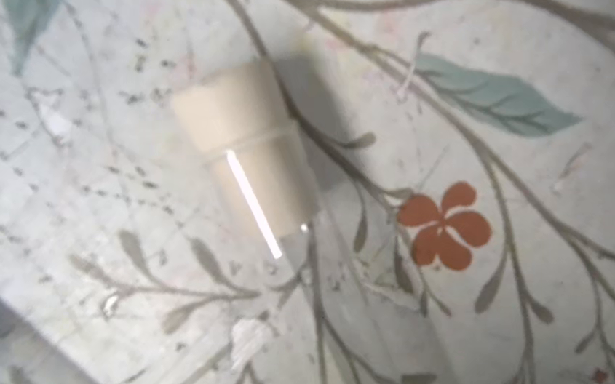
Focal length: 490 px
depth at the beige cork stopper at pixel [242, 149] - 3.2 in.
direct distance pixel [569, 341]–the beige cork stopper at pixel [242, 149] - 2.7 in.
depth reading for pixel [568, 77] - 3.0 in.
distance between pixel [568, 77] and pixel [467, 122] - 0.7 in.
